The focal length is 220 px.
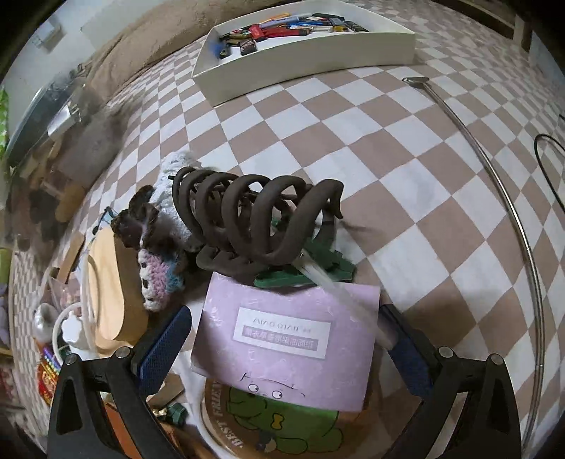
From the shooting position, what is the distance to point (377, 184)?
0.431 feet

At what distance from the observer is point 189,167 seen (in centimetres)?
10.2

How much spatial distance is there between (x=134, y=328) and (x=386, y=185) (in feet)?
0.627

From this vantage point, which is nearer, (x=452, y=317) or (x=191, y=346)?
(x=452, y=317)

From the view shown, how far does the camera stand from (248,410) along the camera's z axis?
0.302ft

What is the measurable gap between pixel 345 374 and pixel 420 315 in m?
0.053

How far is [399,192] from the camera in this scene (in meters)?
0.125

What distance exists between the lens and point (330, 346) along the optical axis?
3.65 inches

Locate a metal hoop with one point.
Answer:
[519, 226]

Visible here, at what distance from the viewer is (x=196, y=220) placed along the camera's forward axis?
104 mm

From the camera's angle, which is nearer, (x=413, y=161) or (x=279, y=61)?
(x=413, y=161)

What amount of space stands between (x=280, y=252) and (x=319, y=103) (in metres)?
0.162

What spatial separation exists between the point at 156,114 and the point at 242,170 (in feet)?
0.762

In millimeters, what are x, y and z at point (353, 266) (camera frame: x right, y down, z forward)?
(37, 13, 114)

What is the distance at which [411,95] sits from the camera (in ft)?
0.495

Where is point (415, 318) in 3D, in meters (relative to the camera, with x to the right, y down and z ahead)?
(0.072, 0.042, 0.099)

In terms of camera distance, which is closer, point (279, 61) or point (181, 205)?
point (181, 205)

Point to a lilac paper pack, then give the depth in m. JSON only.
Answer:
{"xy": [288, 343], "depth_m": 0.097}

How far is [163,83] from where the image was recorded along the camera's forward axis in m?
0.296
